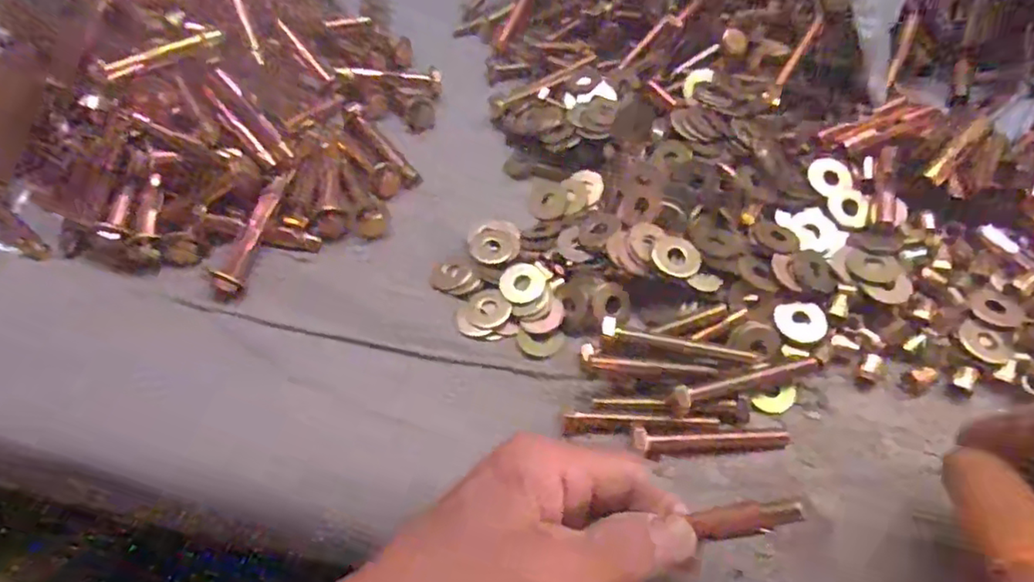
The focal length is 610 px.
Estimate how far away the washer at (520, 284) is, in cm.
28.9
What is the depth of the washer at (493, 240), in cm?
30.8
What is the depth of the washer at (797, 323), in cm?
26.5
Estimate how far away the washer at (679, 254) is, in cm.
26.7
